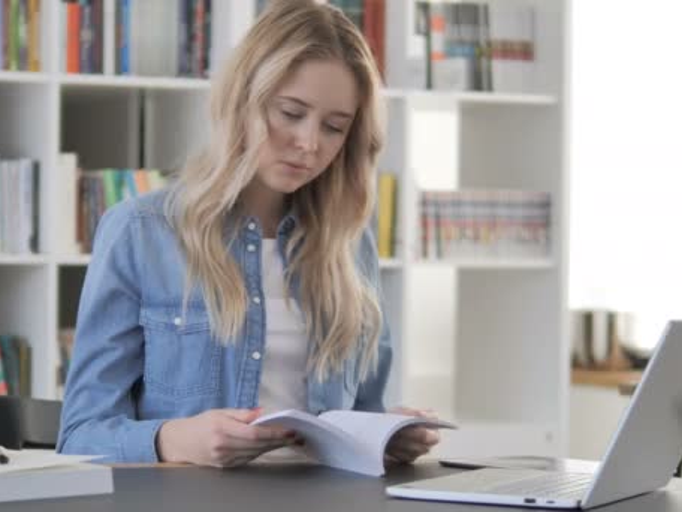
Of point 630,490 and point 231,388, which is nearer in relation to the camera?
point 630,490

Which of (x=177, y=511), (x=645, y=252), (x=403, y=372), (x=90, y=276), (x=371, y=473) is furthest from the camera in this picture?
(x=645, y=252)

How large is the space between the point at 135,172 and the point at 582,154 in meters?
1.62

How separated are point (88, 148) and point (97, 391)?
1889 mm

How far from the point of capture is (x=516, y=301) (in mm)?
4126

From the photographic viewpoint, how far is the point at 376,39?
3.85 metres

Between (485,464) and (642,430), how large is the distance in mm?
382

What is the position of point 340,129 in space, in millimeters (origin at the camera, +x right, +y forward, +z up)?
(-1, 2288, 197)

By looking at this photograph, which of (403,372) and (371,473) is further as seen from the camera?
(403,372)

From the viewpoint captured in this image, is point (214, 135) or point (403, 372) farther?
point (403, 372)

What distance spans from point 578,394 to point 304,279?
2210 mm

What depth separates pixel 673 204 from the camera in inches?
174

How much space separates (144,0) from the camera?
3.60m

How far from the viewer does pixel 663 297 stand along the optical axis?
441 centimetres

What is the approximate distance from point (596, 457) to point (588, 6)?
139cm

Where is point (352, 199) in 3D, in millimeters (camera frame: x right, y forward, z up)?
(18, 2388, 91)

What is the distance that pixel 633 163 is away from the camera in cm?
452

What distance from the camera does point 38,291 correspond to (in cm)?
348

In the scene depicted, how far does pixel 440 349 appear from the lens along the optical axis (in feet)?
14.4

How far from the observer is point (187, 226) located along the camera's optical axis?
2.20 metres

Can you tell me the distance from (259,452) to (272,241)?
1.74 feet

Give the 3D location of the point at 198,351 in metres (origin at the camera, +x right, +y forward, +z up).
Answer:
(-0.21, 2.19, -0.14)

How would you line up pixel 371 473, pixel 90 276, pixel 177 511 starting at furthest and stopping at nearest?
1. pixel 90 276
2. pixel 371 473
3. pixel 177 511
